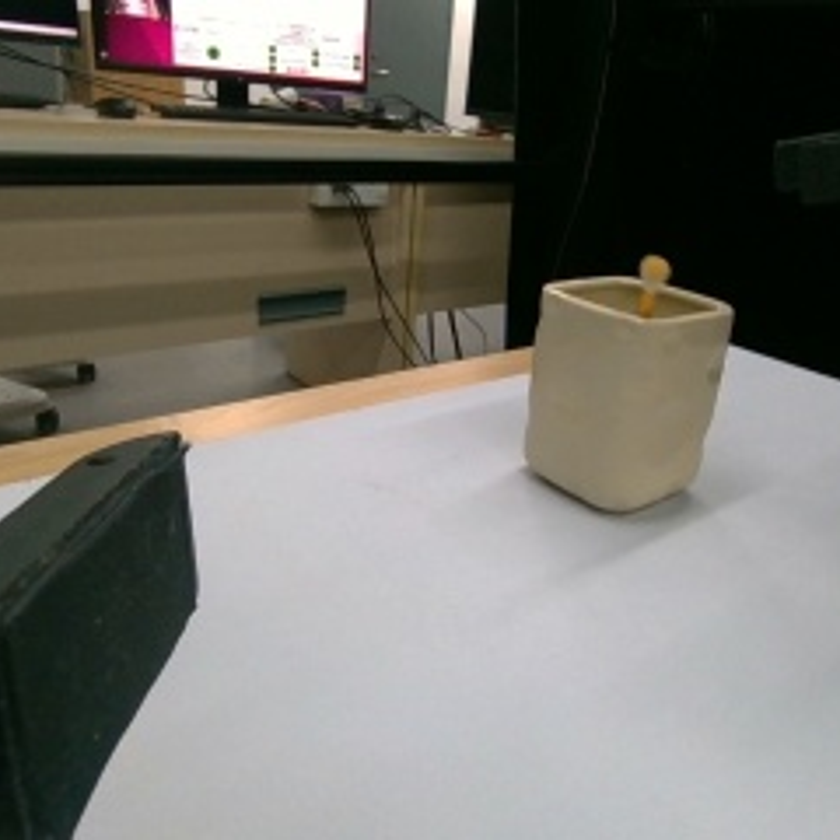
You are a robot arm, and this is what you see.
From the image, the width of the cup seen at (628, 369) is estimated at 95 millimeters.
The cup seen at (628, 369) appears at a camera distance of 365 millimeters.
